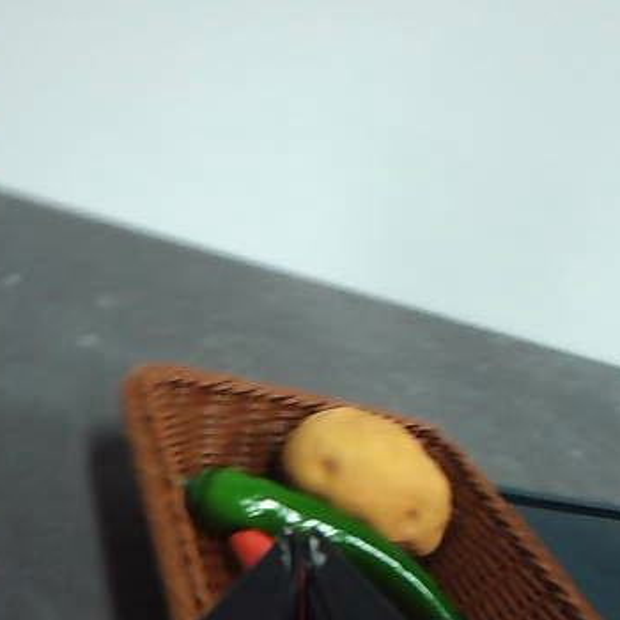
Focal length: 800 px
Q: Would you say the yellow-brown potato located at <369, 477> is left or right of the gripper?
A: Confirmed: right.
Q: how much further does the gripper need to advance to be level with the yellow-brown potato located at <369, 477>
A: Around 8.7 inches forward.
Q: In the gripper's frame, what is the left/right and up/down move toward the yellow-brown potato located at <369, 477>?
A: The gripper should go 1.2 inches right and 3.7 inches down.
